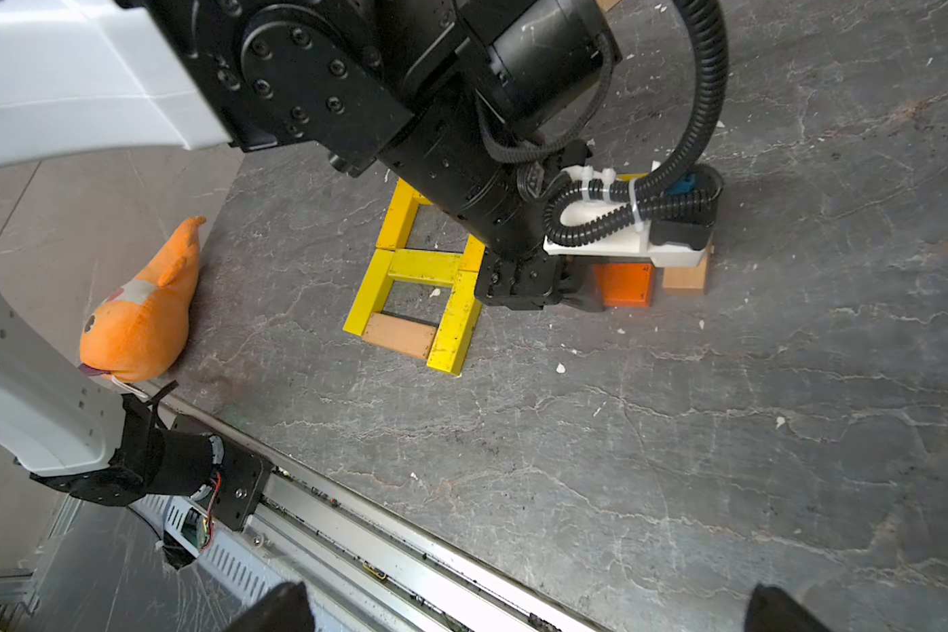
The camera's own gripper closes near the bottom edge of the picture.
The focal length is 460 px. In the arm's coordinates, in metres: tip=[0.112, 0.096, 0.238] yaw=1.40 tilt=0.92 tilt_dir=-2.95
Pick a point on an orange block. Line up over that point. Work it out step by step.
Orange block: pixel (628, 281)
Where the gripper would land: (687, 560)
Offset right in the picture ≈ -0.022 m
Offset up in the picture ≈ 0.184 m
Picture right, in the arm's axes = (cos(yaw), sin(yaw)) = (cos(1.40), sin(1.40)) = (0.170, 0.985)
Picture up, in the arm's axes = (-sin(yaw), cos(yaw)) = (-0.985, 0.170)
Move = offset right × picture right + offset up × picture up = -0.022 × (0.170, 0.985) + 0.184 × (-0.985, 0.170) = (-0.185, 0.010) m
Target = tip + move = (0.112, 0.096) + (-0.185, 0.010) = (-0.073, 0.106) m
Distance to move = √((-0.185)² + 0.010²) = 0.185 m
Lined up already (within 0.02 m)? 0.185 ≥ 0.02, so no
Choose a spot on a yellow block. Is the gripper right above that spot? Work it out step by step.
Yellow block: pixel (456, 329)
Where the gripper would land: (687, 560)
Offset right in the picture ≈ -0.179 m
Offset up in the picture ≈ 0.174 m
Picture right, in the arm's axes = (cos(yaw), sin(yaw)) = (cos(1.40), sin(1.40)) = (0.170, 0.985)
Picture up, in the arm's axes = (-sin(yaw), cos(yaw)) = (-0.985, 0.170)
Move = offset right × picture right + offset up × picture up = -0.179 × (0.170, 0.985) + 0.174 × (-0.985, 0.170) = (-0.202, -0.147) m
Target = tip + move = (0.112, 0.096) + (-0.202, -0.147) = (-0.090, -0.051) m
Distance to move = √((-0.202)² + (-0.147)²) = 0.250 m
Lined up (within 0.02 m)? 0.250 ≥ 0.02, so no
